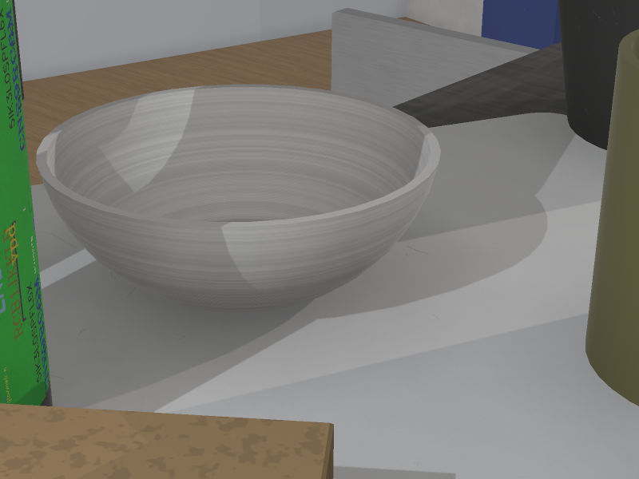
(1) Depth to point 328,97, please. Answer in millimeters. No need to be exact.
Solution: 409
(2) Depth to the bowl @ 239,180, please. Answer in millimeters. No need to be exact.
Solution: 414
(3) Depth to point 617,461, please. Answer in millimeters. No need to be exact.
Solution: 290
(4) Depth to point 296,145, please. Answer in millimeters. No need to be exact.
Solution: 414
(5) Depth to point 2,134, please. Answer in millimeters. No need to be exact.
Solution: 251
